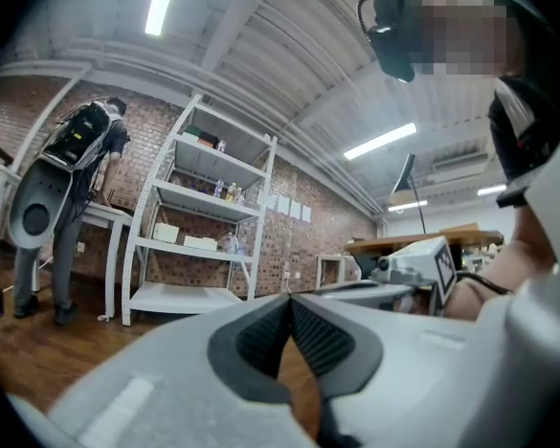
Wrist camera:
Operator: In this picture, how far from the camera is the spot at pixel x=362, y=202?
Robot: About 401 cm.
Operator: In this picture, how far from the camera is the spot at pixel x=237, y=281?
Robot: About 165 cm.
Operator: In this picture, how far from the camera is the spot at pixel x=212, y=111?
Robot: About 107 cm.
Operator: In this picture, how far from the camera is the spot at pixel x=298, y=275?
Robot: About 225 cm.
